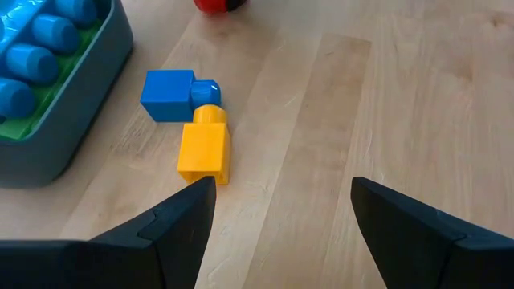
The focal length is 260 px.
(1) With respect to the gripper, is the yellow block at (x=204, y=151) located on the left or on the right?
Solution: Left
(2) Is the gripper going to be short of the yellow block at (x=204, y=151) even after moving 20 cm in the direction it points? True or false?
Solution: False
